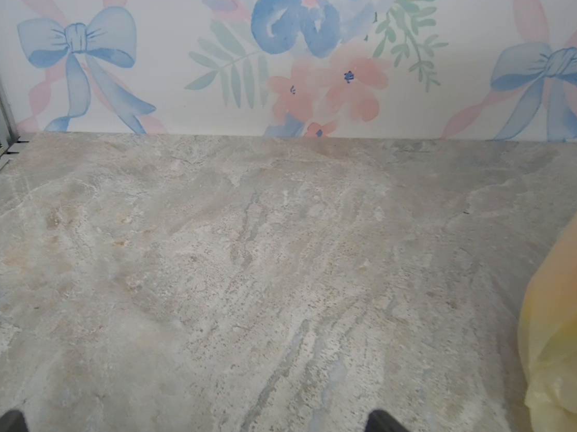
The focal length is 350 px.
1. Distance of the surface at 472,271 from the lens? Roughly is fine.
31 cm
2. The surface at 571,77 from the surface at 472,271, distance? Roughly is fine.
35 cm
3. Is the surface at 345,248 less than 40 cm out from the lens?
Yes
